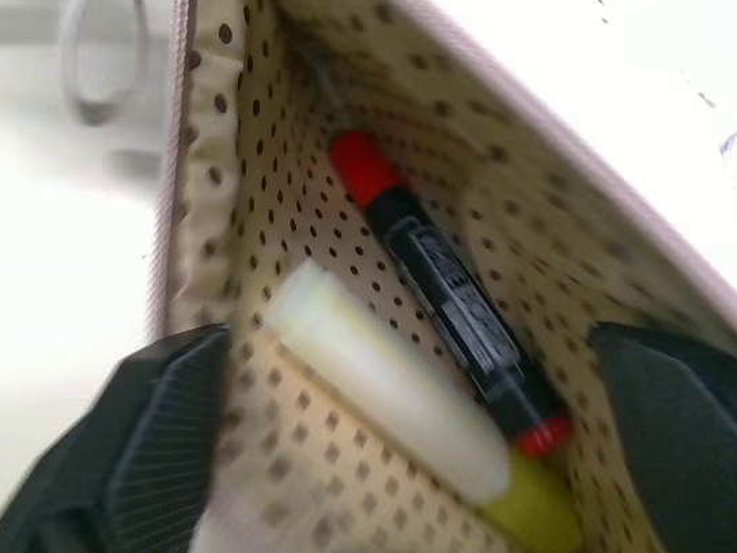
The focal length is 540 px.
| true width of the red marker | 0.015m. |
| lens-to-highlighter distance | 0.130m. |
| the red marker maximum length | 0.099m. |
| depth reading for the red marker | 0.139m. |
